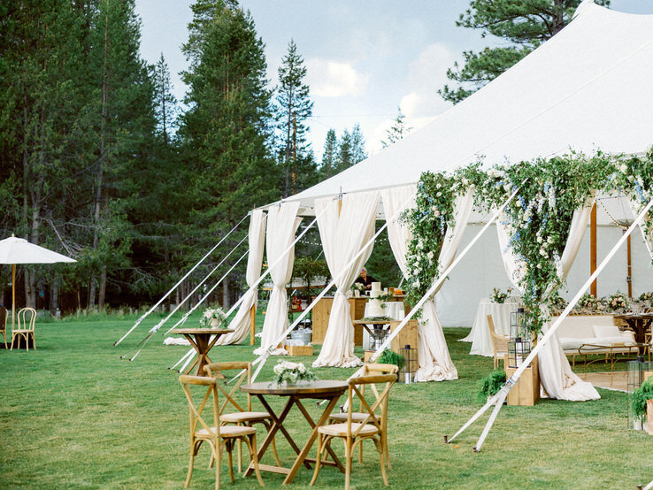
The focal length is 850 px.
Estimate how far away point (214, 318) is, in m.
10.85
